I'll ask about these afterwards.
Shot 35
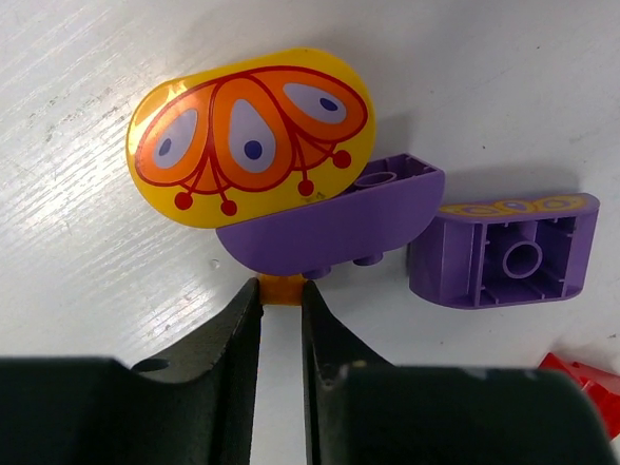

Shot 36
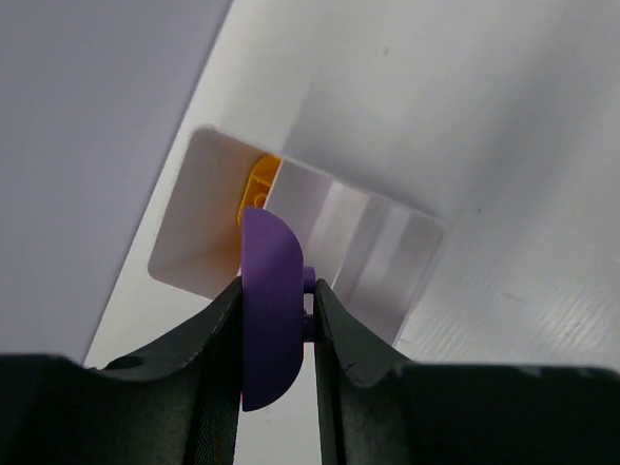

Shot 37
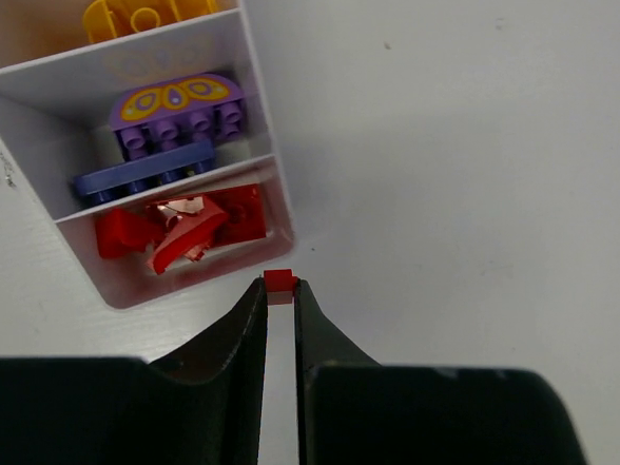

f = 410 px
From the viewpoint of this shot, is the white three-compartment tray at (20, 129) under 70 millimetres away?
no
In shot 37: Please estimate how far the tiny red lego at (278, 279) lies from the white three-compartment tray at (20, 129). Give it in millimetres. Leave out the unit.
116
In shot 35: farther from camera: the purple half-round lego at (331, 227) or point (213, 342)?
purple half-round lego at (331, 227)
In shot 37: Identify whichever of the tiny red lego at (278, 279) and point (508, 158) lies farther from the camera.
point (508, 158)
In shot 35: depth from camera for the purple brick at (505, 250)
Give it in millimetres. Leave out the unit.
133
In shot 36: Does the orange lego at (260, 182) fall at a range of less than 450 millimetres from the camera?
yes
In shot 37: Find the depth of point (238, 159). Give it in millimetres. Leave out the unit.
255
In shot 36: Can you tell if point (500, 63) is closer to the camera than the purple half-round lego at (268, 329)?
no
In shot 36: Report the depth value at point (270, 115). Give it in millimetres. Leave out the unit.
349
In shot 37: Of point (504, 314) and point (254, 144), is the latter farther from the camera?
no
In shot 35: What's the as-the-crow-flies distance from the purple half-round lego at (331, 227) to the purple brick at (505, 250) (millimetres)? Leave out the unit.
60
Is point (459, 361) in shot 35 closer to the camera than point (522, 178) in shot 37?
yes
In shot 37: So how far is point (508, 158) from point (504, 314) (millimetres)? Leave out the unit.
113
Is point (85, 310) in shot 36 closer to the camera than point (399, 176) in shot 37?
no
